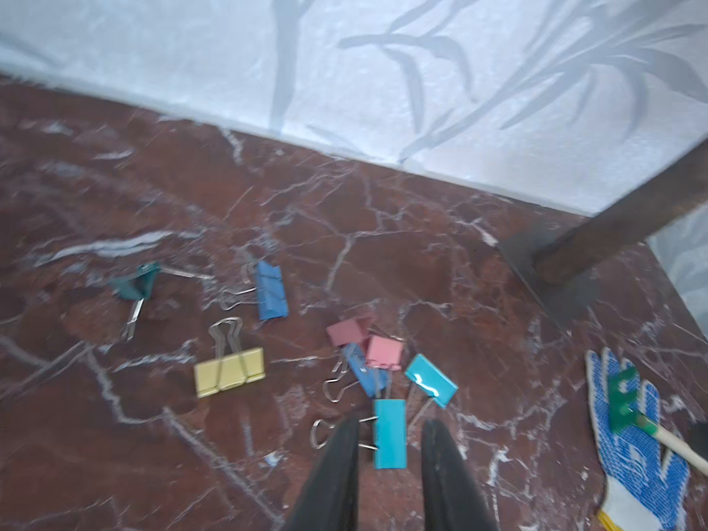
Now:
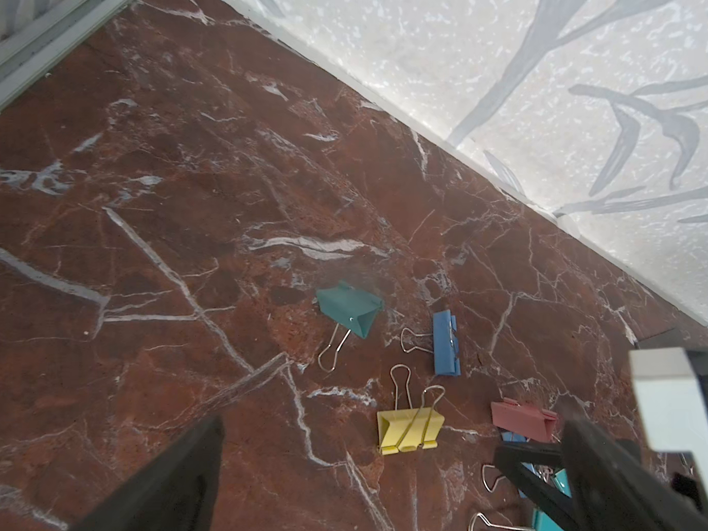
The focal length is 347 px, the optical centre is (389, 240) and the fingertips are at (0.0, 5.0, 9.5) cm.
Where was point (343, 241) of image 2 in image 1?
[146, 235]
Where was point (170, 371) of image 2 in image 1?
out of view
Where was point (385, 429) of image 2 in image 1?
[199, 376]
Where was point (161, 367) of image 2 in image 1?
out of view
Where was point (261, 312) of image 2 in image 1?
[53, 314]
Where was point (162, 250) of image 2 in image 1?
out of view
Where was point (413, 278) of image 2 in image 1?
[231, 247]
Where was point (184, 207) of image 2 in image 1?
out of view
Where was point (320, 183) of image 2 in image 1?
[115, 194]
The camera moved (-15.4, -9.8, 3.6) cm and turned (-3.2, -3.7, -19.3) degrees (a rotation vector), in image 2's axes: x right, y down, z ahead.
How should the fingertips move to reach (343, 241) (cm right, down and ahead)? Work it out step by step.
Same point in image 1: (146, 235)
Lens distortion: small
With the camera's turn undone = (146, 235) rotated by (3.2, 3.7, 19.3) degrees = (193, 143)
Parallax in x = 193 - 343 = -150 px
Pixels from centre = 193 - 389 = -196 px
Depth = (focal length · move right - pixels from centre · move ahead) / parallax = (347 · (-15.4) - (-196) · 3.6) / (-150) = (-5343.8 - (-705.6)) / (-150) = -4638.2 / (-150) = 30.9 cm
Right of the camera = (x - centre x) · depth / focal length = (343 - 389) · 30.9 / 347 = -4.1 cm
Down from the camera = (y - centre y) · depth / focal length = (241 - 240) · 30.9 / 347 = 0.1 cm
Offset = (right, down, depth) - fingertips = (-4.1, 0.1, 30.9) - (0.0, 5.0, 9.5) = (-4.1, -4.9, 21.4) cm
Would closing now pinch that exact spot? no
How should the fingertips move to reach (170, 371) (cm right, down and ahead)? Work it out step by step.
Same point in image 1: out of view, so can't triangulate
Depth ≈ 21.5 cm
Right of the camera ≈ -13.6 cm
Down from the camera ≈ 7.6 cm
Offset = (right, down, depth) - fingertips = (-13.6, 7.6, 21.5) - (0.0, 5.0, 9.5) = (-13.6, 2.6, 12.0) cm
Would closing now pinch that exact spot? no
